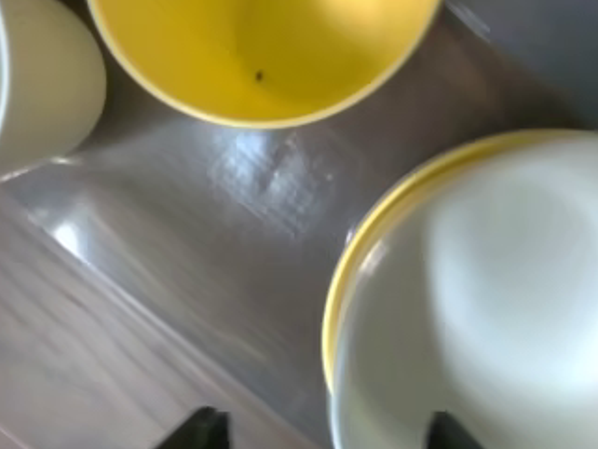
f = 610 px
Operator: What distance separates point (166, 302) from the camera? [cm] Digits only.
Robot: 23.7
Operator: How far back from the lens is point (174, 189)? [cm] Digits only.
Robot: 23.0
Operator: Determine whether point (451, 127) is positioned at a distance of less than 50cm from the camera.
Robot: Yes.
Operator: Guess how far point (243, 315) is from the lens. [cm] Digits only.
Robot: 23.5
